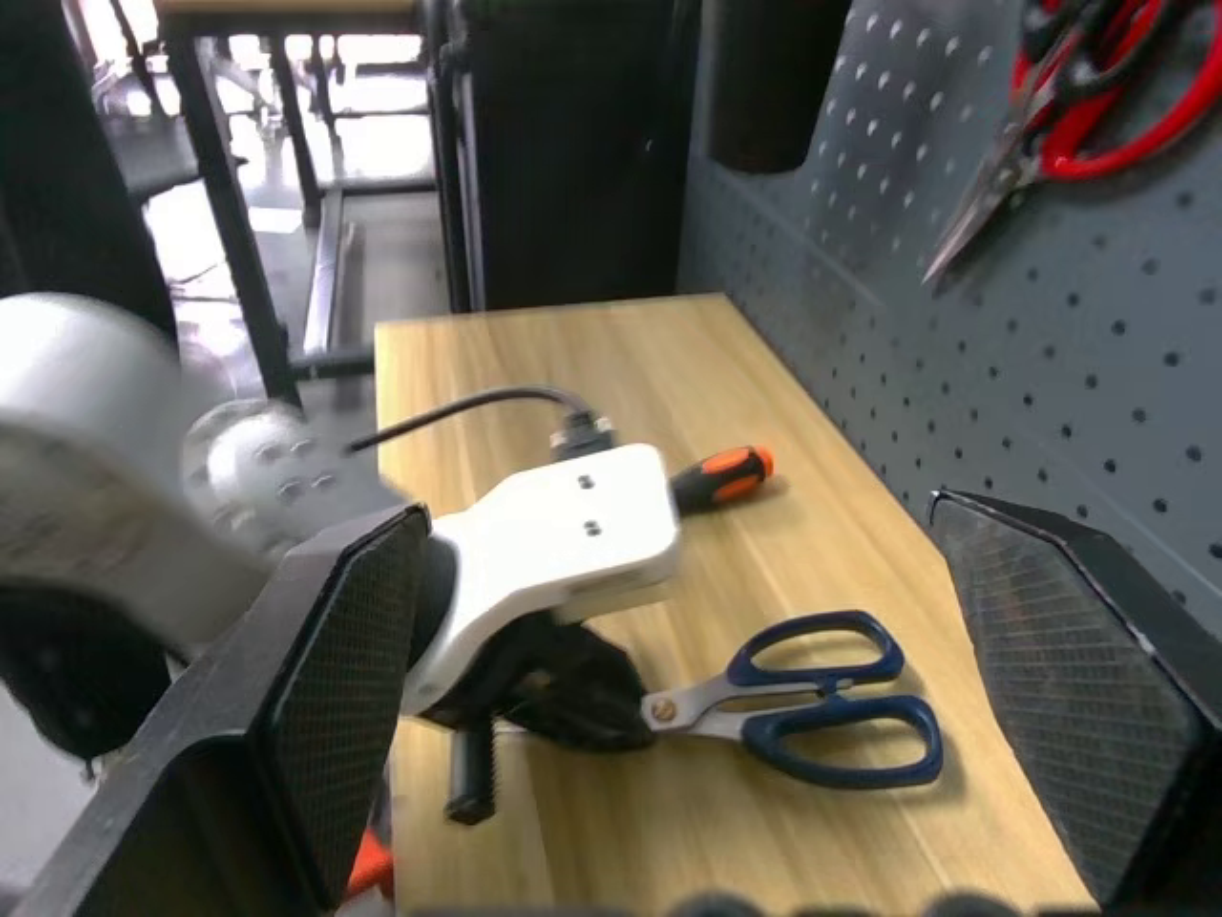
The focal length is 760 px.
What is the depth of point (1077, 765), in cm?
7.3
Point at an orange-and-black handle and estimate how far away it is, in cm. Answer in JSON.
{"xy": [728, 476], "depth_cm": 41.2}
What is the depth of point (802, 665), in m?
0.337
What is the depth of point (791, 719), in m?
0.292
